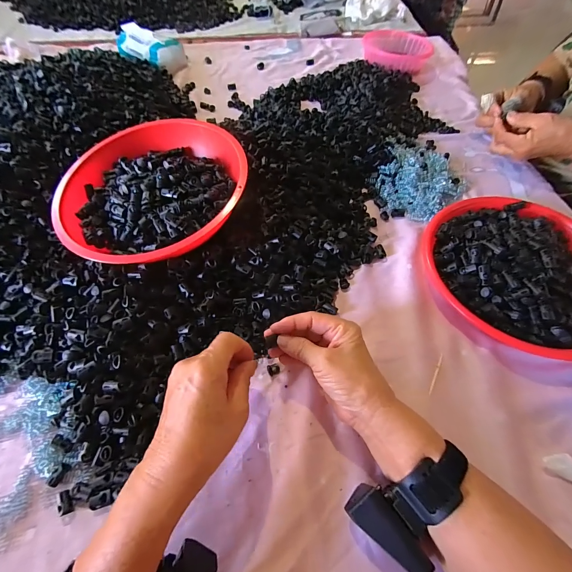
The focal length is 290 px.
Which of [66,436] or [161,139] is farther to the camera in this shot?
[161,139]

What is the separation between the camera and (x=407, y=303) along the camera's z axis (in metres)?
0.381

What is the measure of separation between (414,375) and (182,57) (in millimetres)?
905

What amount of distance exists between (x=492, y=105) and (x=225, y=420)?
2.210 feet

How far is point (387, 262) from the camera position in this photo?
426 millimetres

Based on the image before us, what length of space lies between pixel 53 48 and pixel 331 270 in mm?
1028

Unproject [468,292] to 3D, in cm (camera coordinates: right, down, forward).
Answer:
(23.2, 0.8, 37.4)

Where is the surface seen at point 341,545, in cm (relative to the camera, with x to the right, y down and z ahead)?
(5.0, 23.0, 26.1)

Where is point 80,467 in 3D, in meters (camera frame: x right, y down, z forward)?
(-0.204, 0.180, 0.292)

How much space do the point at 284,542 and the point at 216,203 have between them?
372 mm

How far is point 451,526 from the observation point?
229mm

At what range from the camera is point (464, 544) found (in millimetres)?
224

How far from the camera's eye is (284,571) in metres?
0.253

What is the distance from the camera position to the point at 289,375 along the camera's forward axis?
1.125 ft

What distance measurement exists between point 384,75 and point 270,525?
84.2 centimetres

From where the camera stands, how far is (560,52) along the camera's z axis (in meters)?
0.631

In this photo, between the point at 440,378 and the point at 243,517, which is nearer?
the point at 243,517

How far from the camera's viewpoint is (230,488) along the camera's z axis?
0.286 meters

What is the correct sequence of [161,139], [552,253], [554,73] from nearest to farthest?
[552,253], [161,139], [554,73]

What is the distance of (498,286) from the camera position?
371 millimetres

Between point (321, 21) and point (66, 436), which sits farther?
point (321, 21)

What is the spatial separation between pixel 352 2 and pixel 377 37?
11.29 inches

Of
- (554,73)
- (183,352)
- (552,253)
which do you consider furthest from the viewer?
(554,73)
